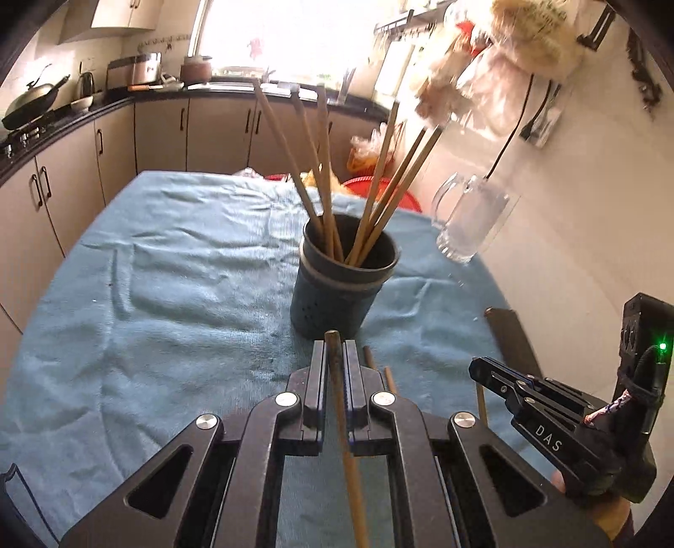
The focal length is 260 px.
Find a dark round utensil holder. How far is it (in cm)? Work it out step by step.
Pixel: (337, 295)
Endpoints: (296, 278), (379, 291)
Apparent size = sqrt((379 - 296)^2 + (291 - 278)^2) = 84 px
True size: about 7.0 cm
Distance = focal length * true size / apparent size = 260 * 7.0 / 84 = 21.7 cm
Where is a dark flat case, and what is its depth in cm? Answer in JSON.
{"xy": [508, 332], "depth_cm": 33.3}
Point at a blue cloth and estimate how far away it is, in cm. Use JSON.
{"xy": [147, 295], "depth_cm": 21.9}
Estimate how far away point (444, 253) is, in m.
0.449
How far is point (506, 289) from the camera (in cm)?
52.4
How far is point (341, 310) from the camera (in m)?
0.214
